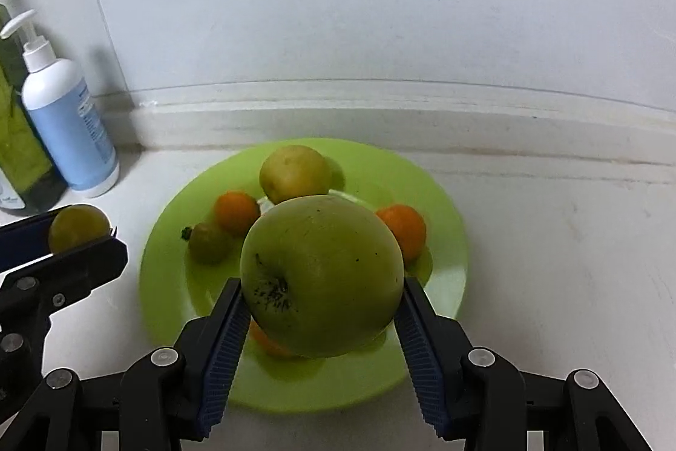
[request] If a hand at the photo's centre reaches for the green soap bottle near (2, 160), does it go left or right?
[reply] left
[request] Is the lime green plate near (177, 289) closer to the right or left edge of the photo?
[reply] left
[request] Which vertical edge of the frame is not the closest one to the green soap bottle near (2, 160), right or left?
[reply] right
